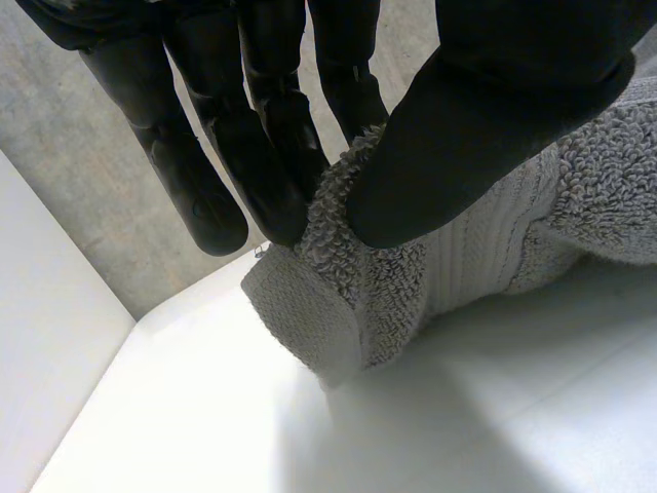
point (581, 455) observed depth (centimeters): 13
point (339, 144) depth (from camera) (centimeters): 66
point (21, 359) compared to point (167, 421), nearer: point (167, 421)
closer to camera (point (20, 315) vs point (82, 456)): point (82, 456)
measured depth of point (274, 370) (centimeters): 29
